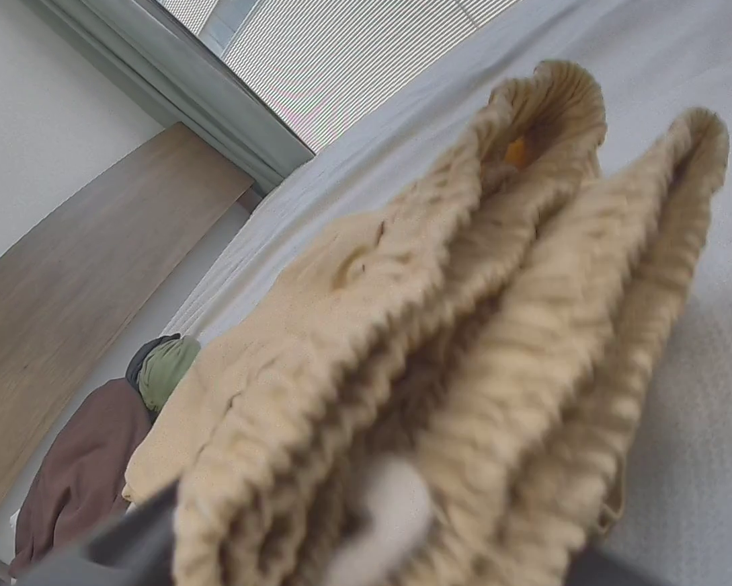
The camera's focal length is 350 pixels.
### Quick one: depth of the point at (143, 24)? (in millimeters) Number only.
837

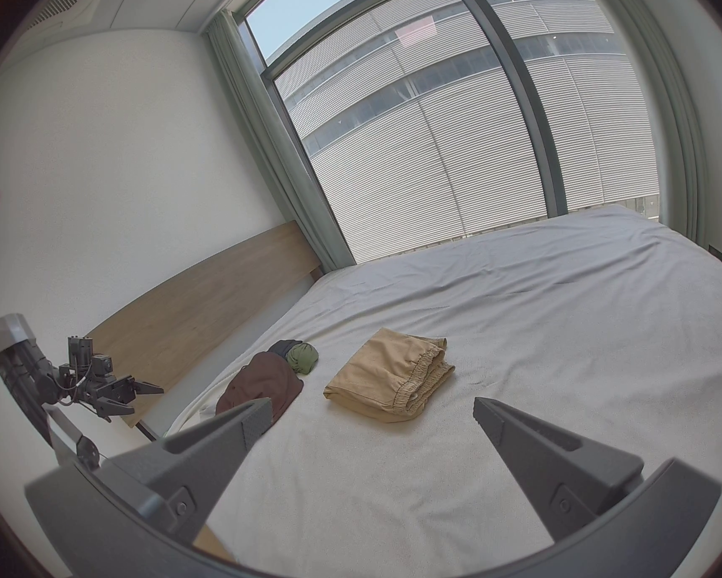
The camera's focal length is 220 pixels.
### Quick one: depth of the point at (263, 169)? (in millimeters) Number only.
1418

